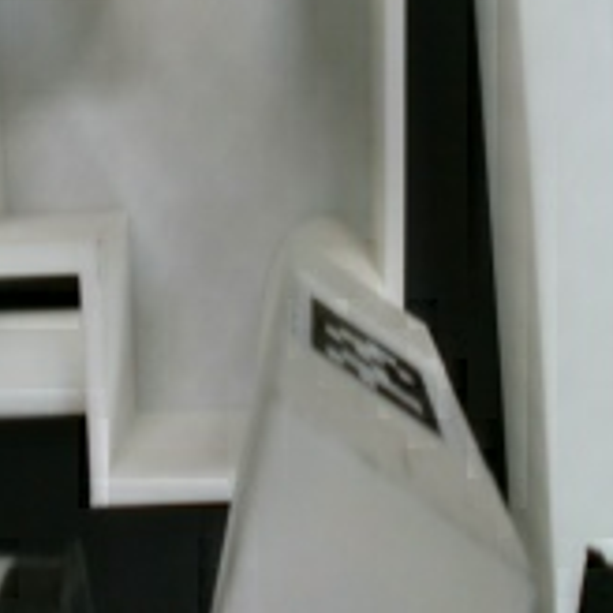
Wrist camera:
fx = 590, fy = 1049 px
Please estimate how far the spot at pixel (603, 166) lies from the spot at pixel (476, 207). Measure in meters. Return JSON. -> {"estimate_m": 0.036}
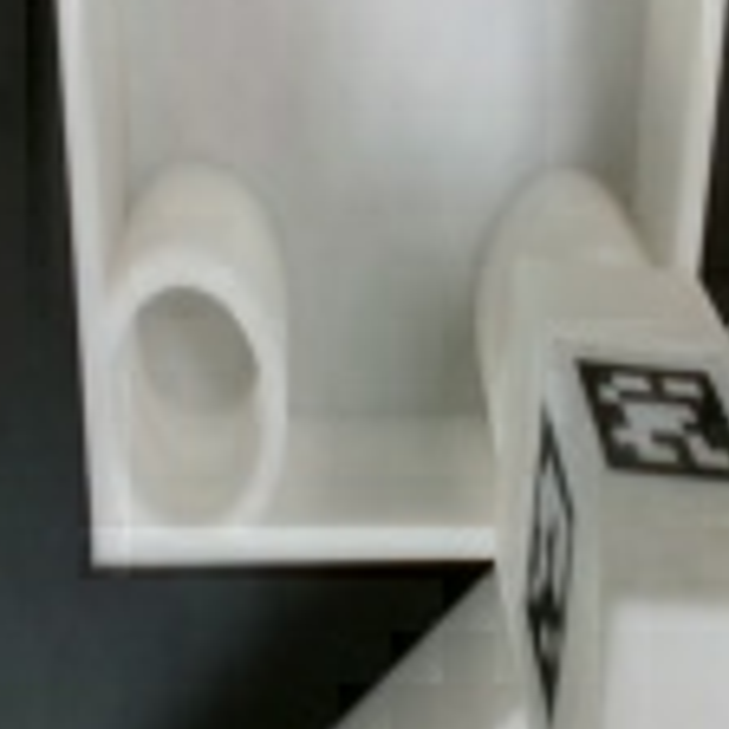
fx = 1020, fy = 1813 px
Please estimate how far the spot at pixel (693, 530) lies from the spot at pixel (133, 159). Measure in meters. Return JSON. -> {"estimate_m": 0.109}
